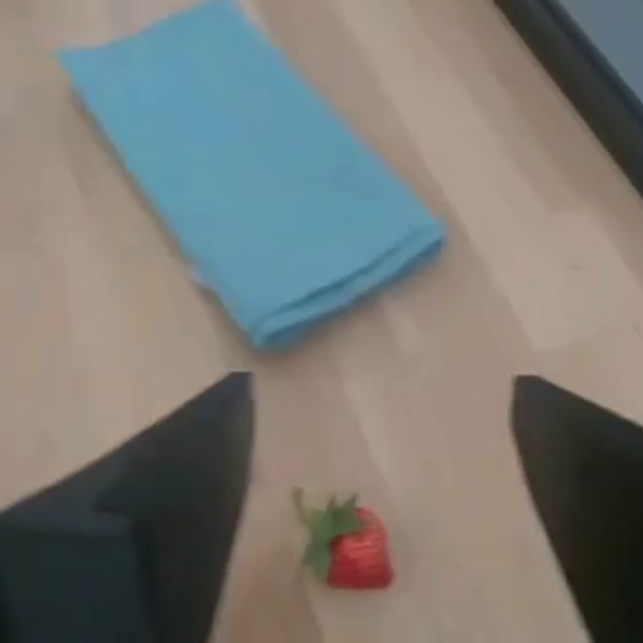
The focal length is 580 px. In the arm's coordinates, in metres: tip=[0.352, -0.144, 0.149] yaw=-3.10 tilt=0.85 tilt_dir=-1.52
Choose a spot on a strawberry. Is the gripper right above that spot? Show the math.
Strawberry: pixel (350, 547)
Going straight down, the gripper lands at: (355, 522)
Offset right in the image ≈ -0.001 m
Offset up in the image ≈ -0.009 m
Image right, in the arm's axes = (cos(yaw), sin(yaw)) = (cos(-3.10), sin(-3.10)) = (-0.999, -0.042)
Image up, in the arm's axes = (-sin(yaw), cos(yaw)) = (0.042, -0.999)
Move = offset right * image right + offset up * image up = -0.001 * (-0.999, -0.042) + (-0.009) * (0.042, -0.999) = (0.001, 0.009) m
New position = tip + move = (0.352, -0.144) + (0.001, 0.009) = (0.353, -0.135) m
Length of the move = sqrt(0.001^2 + 0.009^2) = 0.009 m
Lined up (within 0.02 m)? 0.009 < 0.02, so yes
